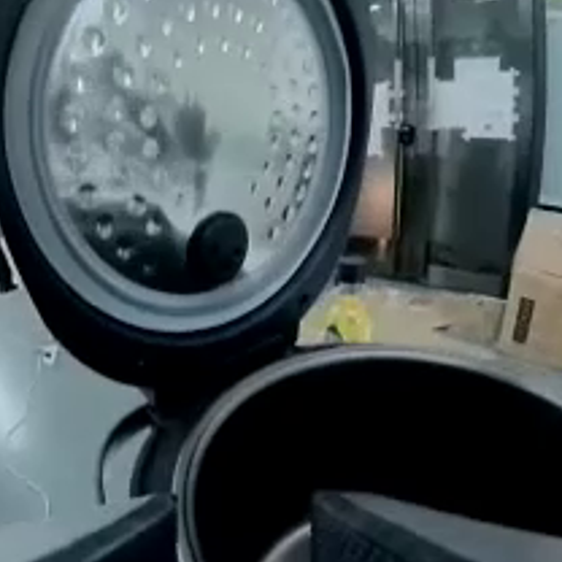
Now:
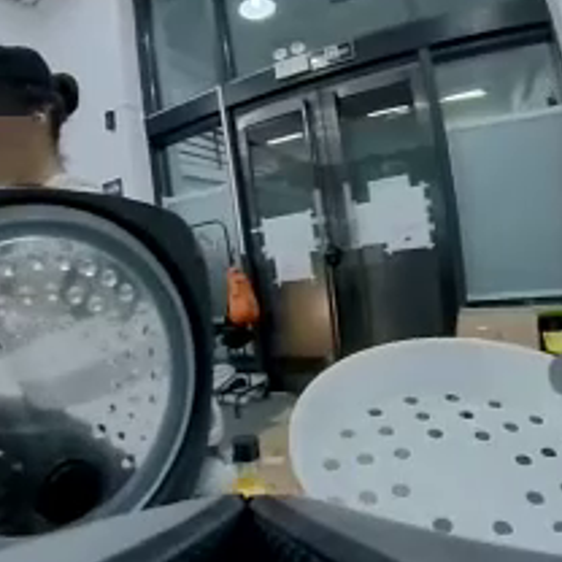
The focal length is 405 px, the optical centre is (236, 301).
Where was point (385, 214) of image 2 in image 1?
[468, 97]
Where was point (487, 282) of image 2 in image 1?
out of view
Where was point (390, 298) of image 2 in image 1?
[458, 188]
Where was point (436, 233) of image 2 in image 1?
[519, 126]
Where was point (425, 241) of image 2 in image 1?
[506, 133]
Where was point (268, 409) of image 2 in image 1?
hidden
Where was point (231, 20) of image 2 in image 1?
out of view
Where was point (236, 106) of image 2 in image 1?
out of view
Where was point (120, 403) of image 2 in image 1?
[286, 160]
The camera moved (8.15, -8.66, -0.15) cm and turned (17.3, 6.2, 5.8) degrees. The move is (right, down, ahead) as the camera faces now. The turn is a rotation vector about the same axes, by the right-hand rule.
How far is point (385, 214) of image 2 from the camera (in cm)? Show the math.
Match in image 1: (468, 97)
Lens distortion: too large to triangulate
Depth by eye ~ 284.8 cm
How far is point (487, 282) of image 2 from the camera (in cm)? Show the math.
Match in image 1: out of view, so can't triangulate
Depth by eye ~ 256.7 cm
